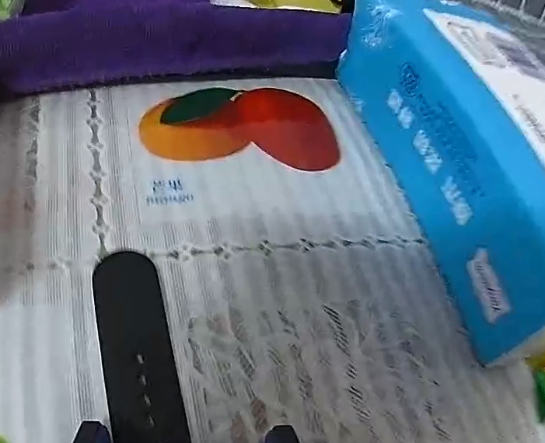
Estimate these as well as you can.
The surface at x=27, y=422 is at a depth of 4 in.
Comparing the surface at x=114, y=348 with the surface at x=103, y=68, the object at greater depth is the surface at x=103, y=68.
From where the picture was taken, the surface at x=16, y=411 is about 4 in away.
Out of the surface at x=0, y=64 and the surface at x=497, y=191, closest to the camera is the surface at x=497, y=191.
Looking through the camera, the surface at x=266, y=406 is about 5 in away.
